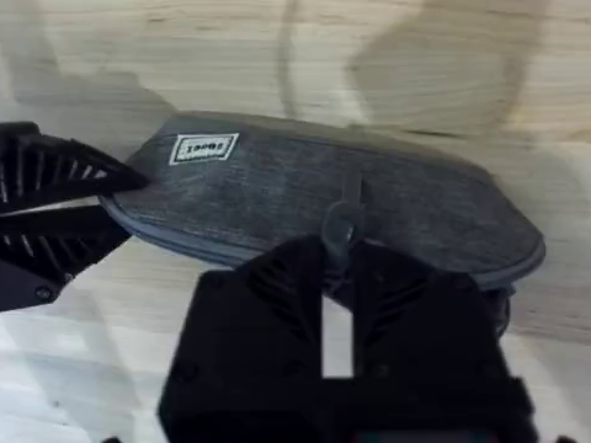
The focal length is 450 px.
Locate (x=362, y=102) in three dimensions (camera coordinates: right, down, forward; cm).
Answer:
(3.9, -6.9, 25.7)

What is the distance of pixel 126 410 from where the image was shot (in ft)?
1.427

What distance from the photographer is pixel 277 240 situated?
8.46 inches

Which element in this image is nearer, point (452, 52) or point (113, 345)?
point (452, 52)

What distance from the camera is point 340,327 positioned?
0.330 meters

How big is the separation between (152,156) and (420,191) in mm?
147

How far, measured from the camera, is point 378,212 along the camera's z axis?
0.698 feet

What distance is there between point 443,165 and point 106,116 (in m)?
0.217

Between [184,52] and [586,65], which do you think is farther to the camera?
[184,52]

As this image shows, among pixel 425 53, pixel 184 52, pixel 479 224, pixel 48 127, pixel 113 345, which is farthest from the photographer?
pixel 113 345

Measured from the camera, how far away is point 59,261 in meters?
0.233

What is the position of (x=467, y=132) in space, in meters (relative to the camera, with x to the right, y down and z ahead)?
(0.097, -0.051, 0.248)

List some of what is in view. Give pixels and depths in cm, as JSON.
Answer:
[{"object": "bag", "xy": [429, 202], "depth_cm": 21.8}]

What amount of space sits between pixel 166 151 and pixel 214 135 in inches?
1.10

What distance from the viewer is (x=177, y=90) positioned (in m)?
0.284

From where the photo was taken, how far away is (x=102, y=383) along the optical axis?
0.426 m

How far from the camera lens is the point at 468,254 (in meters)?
0.206

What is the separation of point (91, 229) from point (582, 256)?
279 millimetres
